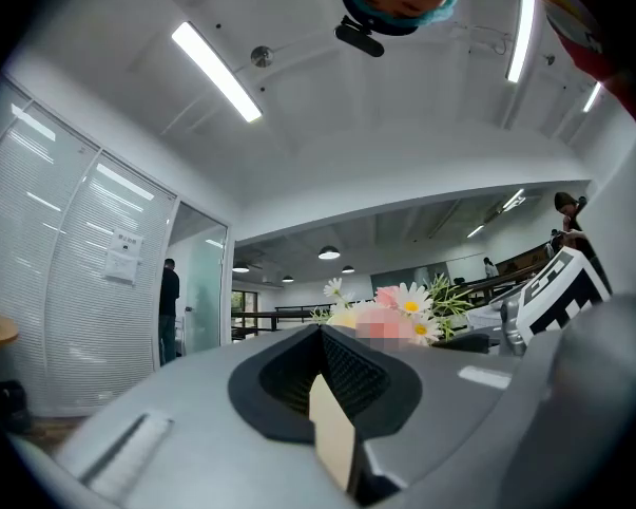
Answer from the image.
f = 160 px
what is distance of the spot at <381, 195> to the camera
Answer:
190.3 centimetres
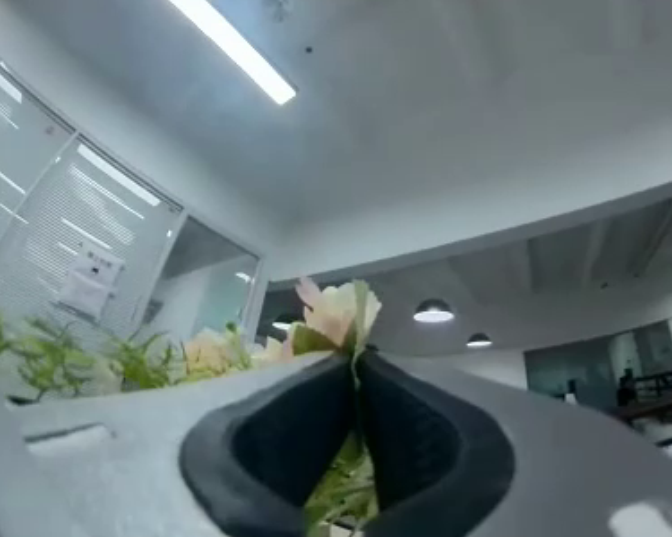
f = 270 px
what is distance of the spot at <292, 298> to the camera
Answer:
577.3 centimetres
